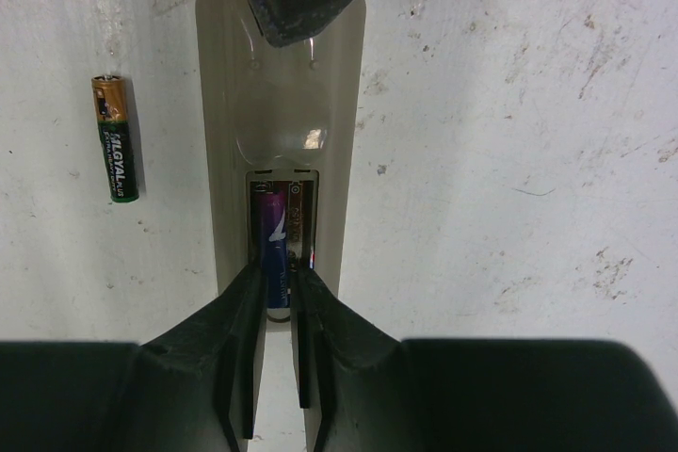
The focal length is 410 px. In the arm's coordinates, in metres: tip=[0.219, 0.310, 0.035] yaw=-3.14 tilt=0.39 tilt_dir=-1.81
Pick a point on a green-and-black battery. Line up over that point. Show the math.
Green-and-black battery: pixel (106, 84)
Where the gripper would land: (276, 275)
Offset right in the image ~ -0.051 m
Offset up in the image ~ 0.066 m
Image right, in the arm's axes = (cos(yaw), sin(yaw)) = (cos(-3.14), sin(-3.14)) = (-1.000, -0.002)
Image up, in the arm's axes = (-sin(yaw), cos(yaw)) = (0.002, -1.000)
Move = offset right * image right + offset up * image up = -0.051 * (-1.000, -0.002) + 0.066 * (0.002, -1.000) = (0.051, -0.066) m
Target = tip + move = (0.219, 0.310) + (0.051, -0.066) = (0.270, 0.244) m
Length of the move = sqrt(0.051**2 + (-0.066)**2) = 0.083 m
Lined up already (within 0.02 m)? 0.083 >= 0.02, so no
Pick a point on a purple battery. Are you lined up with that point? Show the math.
Purple battery: pixel (269, 200)
Where the gripper would land: (276, 275)
Offset right in the image ~ -0.002 m
Offset up in the image ~ 0.031 m
Image right, in the arm's axes = (cos(yaw), sin(yaw)) = (cos(-3.14), sin(-3.14)) = (-1.000, -0.002)
Image up, in the arm's axes = (-sin(yaw), cos(yaw)) = (0.002, -1.000)
Move = offset right * image right + offset up * image up = -0.002 * (-1.000, -0.002) + 0.031 * (0.002, -1.000) = (0.002, -0.031) m
Target = tip + move = (0.219, 0.310) + (0.002, -0.031) = (0.221, 0.279) m
Length of the move = sqrt(0.002**2 + (-0.031)**2) = 0.031 m
Lined up (within 0.02 m)? 0.031 >= 0.02, so no
